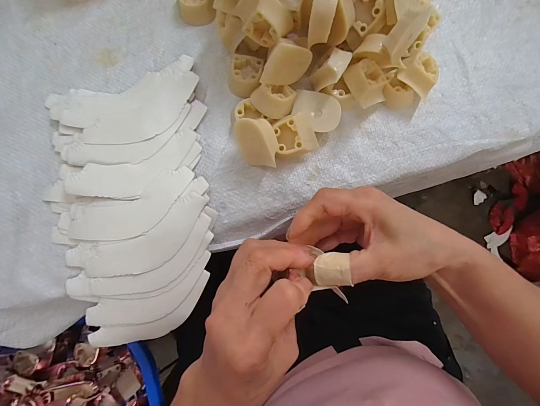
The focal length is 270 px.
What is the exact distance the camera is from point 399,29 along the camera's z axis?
0.681 feet

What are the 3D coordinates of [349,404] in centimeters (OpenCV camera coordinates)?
(6.7, 16.6, 22.4)

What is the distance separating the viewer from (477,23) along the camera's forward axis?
28.8 cm

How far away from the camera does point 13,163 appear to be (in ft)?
0.883

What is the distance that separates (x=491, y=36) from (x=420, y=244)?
27.2cm

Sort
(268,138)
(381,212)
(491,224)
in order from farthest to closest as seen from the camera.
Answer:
(491,224), (268,138), (381,212)

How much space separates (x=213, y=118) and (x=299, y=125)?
8.8cm

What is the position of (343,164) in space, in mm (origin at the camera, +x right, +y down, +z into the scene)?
(75, -39, 272)

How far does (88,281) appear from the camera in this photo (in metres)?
0.252

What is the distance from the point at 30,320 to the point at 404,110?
0.418m

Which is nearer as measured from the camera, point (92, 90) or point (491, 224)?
point (92, 90)

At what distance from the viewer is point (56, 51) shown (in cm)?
28.2

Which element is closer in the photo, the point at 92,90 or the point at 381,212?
the point at 381,212

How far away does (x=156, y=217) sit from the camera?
0.826 feet

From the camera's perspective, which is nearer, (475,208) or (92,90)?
(92,90)

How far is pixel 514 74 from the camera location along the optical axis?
28.0 centimetres

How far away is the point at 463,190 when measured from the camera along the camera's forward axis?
988 millimetres

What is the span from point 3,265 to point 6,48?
0.688 ft

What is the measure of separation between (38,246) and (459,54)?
0.458 meters

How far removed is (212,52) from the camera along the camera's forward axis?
283mm

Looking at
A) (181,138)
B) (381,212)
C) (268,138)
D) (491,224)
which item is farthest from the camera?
(491,224)

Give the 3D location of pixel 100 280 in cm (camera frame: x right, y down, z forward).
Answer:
(-15.0, 6.8, 25.1)
